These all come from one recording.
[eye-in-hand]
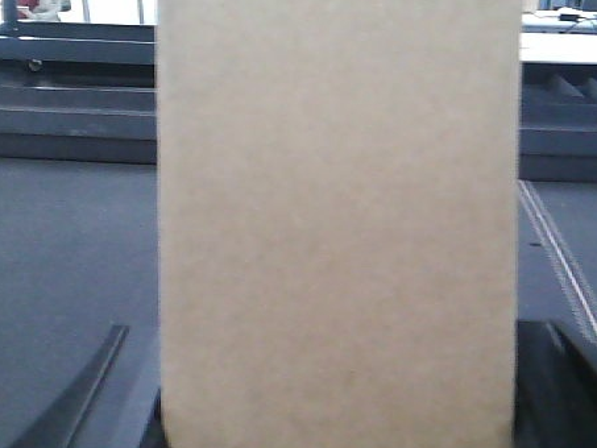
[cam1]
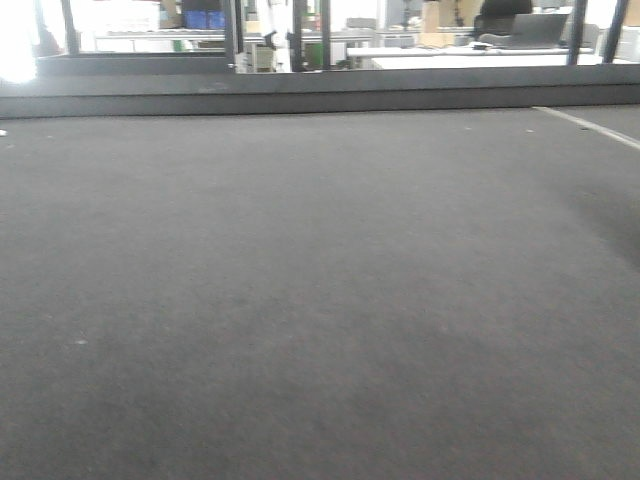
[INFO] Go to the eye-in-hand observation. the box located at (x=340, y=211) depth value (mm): 90
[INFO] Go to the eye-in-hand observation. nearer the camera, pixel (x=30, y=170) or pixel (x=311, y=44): pixel (x=311, y=44)
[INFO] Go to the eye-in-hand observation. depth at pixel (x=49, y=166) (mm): 1035
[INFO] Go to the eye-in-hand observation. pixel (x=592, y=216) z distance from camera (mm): 874
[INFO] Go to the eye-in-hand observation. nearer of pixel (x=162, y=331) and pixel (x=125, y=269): pixel (x=162, y=331)
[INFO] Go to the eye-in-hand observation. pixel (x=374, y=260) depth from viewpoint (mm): 90
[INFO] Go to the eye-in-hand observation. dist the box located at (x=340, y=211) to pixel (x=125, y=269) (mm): 680
